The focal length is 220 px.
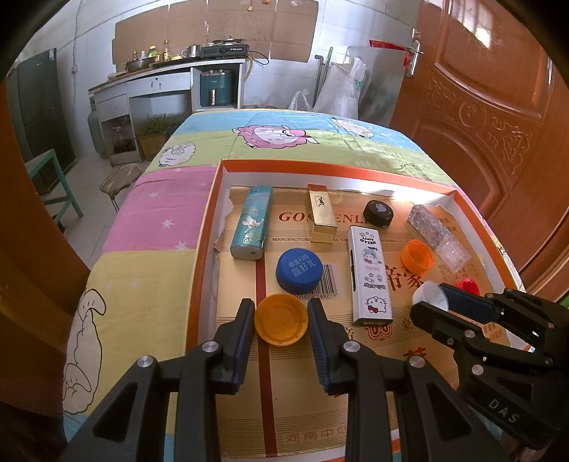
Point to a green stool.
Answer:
[68, 197]

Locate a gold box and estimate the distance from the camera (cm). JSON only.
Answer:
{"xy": [321, 213], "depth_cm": 17.0}

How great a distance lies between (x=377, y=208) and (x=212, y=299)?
0.166 m

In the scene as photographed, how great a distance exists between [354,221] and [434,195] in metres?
0.140

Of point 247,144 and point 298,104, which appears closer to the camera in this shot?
point 247,144

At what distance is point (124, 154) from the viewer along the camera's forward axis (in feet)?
4.540

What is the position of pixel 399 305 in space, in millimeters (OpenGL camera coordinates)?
(84, -53, -137)

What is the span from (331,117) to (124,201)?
0.448 meters

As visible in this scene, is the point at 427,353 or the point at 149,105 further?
the point at 149,105

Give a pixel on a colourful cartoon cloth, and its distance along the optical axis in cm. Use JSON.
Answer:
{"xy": [285, 135], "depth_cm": 33.7}

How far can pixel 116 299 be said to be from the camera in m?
0.116

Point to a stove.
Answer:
(224, 51)

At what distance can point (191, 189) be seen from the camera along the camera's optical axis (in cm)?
20.9

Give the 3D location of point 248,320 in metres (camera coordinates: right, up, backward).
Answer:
(-0.017, -0.042, -0.096)

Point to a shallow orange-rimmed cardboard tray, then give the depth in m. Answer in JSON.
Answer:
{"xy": [206, 227], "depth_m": 0.140}

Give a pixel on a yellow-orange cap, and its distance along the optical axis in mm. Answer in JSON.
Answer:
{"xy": [281, 320], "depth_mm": 116}

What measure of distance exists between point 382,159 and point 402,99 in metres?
0.735

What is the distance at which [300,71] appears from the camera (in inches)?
59.08

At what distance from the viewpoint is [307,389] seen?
99 mm

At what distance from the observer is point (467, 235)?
20.8 cm

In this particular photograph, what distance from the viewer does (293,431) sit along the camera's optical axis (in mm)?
81

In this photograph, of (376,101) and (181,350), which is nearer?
(181,350)

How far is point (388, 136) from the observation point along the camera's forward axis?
436 mm
